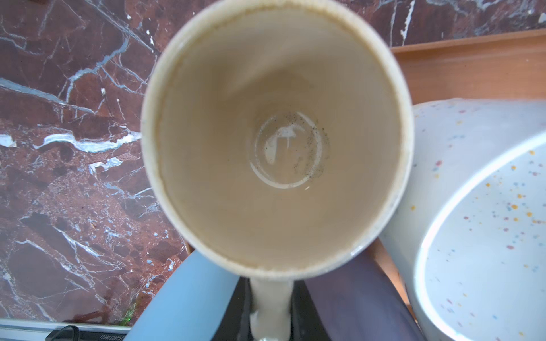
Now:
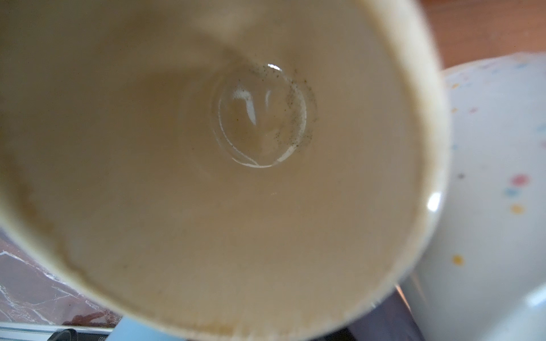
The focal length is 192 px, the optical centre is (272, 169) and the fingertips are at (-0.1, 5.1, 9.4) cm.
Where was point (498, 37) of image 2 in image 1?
[453, 86]
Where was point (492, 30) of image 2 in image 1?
[449, 81]
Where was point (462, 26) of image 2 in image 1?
[429, 77]
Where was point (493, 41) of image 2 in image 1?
[449, 88]
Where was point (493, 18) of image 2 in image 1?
[449, 74]
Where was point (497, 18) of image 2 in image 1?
[451, 74]
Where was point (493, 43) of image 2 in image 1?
[450, 90]
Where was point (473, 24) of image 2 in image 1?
[436, 76]
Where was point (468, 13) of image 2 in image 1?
[432, 69]
